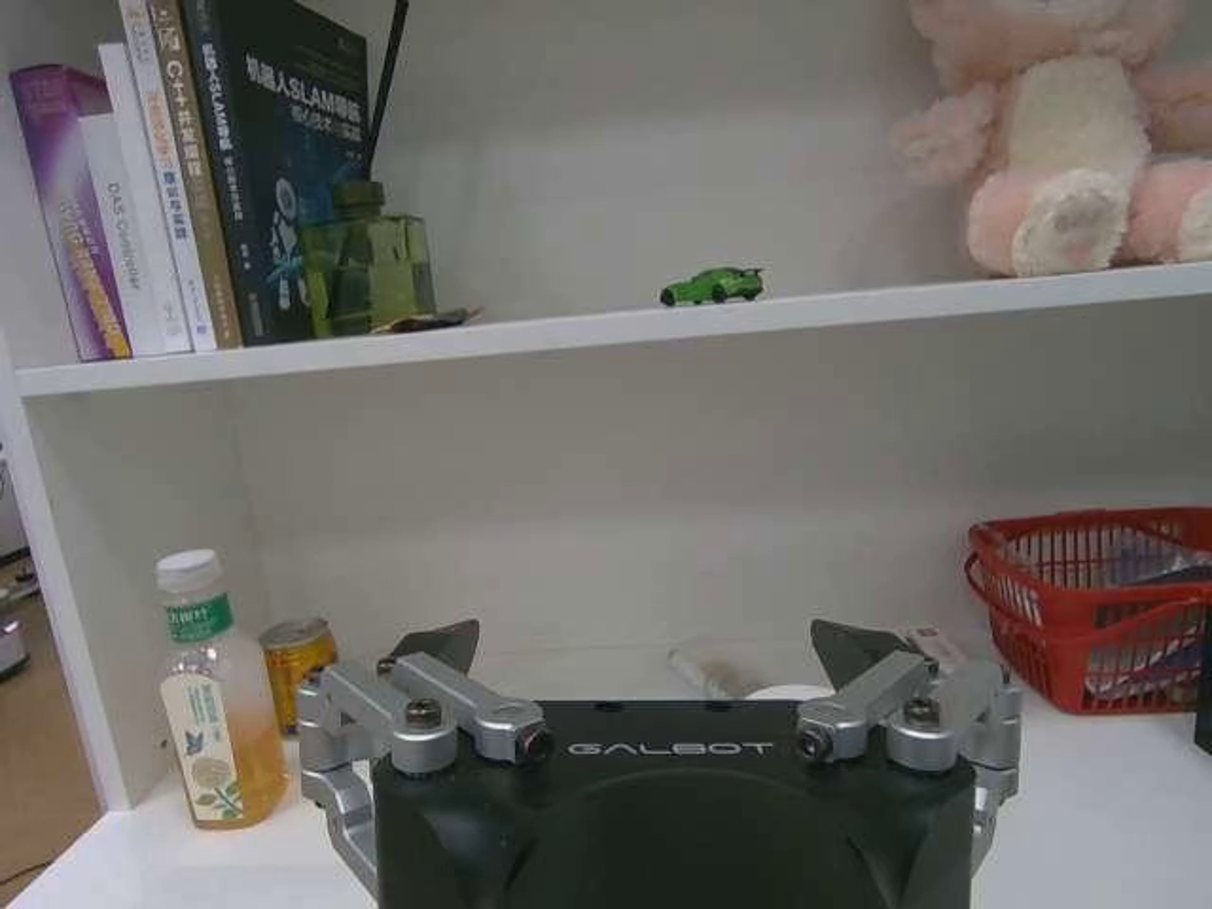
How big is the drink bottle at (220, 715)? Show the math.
True size: about 20.8 cm
Endpoints: (185, 552), (245, 826)
Apparent size = sqrt((245 - 185)^2 + (826 - 552)^2) = 280 px
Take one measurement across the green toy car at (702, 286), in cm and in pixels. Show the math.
True size: about 7.8 cm
Endpoints: (661, 290), (762, 281)
Apparent size = sqrt((762 - 661)^2 + (290 - 281)^2) = 101 px
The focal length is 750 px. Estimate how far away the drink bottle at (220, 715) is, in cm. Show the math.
Depth = focal length * true size / apparent size = 750 * 20.8 / 280 = 55.7 cm
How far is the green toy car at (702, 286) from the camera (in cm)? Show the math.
Depth = focal length * true size / apparent size = 750 * 7.8 / 101 = 57.9 cm
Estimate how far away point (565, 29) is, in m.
0.653
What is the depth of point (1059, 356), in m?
0.688
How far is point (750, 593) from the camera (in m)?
0.758
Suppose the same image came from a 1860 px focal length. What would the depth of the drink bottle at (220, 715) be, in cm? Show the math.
Depth = focal length * true size / apparent size = 1860 * 20.8 / 280 = 138.2 cm
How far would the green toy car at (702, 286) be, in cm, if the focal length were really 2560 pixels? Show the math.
Depth = focal length * true size / apparent size = 2560 * 7.8 / 101 = 197.7 cm
